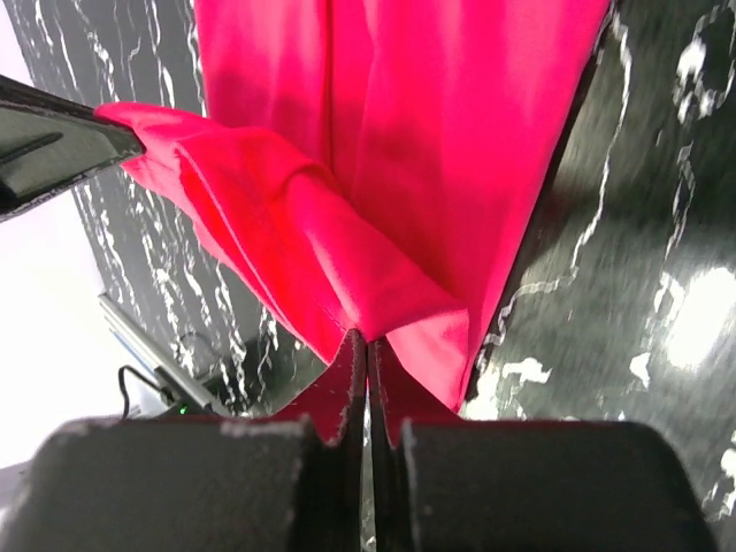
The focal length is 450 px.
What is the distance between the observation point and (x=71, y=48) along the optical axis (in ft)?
1.363

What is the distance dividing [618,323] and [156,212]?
40.9 centimetres

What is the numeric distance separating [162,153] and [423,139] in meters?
0.134

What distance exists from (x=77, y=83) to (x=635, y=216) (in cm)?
50.7

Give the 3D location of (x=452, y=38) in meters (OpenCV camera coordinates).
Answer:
(0.029, -0.089, 0.164)

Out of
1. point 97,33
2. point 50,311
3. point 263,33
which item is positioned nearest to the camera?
point 263,33

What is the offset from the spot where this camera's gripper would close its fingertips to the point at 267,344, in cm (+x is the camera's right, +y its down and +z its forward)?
(-8.8, 3.5, 23.5)

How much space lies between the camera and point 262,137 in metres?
0.197

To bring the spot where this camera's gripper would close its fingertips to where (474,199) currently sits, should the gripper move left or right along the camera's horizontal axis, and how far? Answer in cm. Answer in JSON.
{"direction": "right", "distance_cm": 4.4}

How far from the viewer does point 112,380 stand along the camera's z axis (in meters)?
0.866

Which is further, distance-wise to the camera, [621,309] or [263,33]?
[263,33]

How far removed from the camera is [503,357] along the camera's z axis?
0.213m

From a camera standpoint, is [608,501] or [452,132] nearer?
[608,501]

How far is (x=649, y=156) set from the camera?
0.460 feet

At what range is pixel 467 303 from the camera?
0.686 ft

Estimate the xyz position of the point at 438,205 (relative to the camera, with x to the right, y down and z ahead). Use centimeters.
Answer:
(2.9, -3.3, 19.9)

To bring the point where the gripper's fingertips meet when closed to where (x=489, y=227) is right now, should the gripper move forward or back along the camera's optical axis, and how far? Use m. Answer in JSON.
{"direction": "forward", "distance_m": 0.037}

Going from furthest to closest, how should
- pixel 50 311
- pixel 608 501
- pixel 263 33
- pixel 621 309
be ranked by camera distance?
1. pixel 50 311
2. pixel 263 33
3. pixel 621 309
4. pixel 608 501

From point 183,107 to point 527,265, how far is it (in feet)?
0.881

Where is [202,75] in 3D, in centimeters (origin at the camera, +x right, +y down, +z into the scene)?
(-10.5, -12.8, 27.7)

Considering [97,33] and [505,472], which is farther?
[97,33]

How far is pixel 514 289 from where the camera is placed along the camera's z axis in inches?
7.64

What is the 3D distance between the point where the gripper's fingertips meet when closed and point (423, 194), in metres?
0.083

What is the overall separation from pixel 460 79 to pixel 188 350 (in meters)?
0.478

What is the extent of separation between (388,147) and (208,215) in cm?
8.6

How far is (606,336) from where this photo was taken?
17.4 cm

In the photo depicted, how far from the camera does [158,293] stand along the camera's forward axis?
1.748 feet
